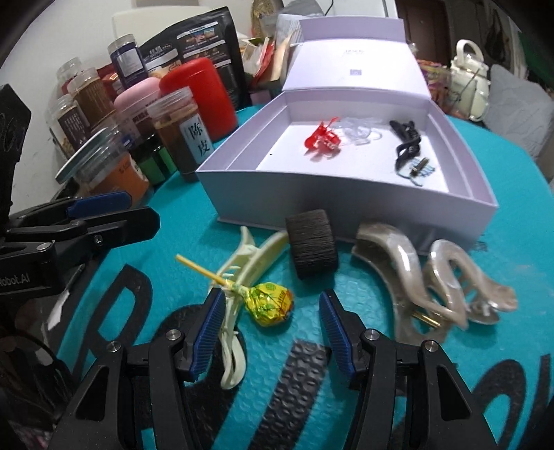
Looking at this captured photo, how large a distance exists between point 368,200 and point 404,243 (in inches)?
1.30

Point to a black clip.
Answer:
(405, 142)

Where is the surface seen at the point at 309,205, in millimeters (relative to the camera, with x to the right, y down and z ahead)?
(24, -20, 139)

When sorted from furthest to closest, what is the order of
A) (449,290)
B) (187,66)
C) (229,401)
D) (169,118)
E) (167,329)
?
1. (187,66)
2. (169,118)
3. (167,329)
4. (229,401)
5. (449,290)

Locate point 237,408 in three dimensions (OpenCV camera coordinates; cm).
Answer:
(-2.1, 10.3, 9.5)

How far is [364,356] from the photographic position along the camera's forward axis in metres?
0.07

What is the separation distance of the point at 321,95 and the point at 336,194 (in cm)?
22.2

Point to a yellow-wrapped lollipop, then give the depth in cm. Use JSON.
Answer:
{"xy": [272, 303], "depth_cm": 11.1}

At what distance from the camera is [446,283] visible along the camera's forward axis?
0.08m

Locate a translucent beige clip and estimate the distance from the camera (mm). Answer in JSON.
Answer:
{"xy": [433, 273], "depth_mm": 88}

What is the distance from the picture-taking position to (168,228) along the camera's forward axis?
213 millimetres

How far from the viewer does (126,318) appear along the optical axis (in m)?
0.15

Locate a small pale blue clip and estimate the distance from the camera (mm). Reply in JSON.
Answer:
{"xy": [421, 170], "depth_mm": 173}

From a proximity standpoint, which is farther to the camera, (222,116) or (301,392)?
(222,116)

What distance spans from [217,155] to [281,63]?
0.991 feet

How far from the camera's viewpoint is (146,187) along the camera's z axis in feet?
0.85

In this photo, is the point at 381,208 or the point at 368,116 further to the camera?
the point at 368,116

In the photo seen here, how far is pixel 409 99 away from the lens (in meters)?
0.20

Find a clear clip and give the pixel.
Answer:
(360, 130)

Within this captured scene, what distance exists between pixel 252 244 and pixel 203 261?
5.1 centimetres

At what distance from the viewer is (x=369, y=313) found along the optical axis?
0.12 m

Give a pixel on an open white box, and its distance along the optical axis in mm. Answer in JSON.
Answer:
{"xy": [346, 194], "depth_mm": 120}

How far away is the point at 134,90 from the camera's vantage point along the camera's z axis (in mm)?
246
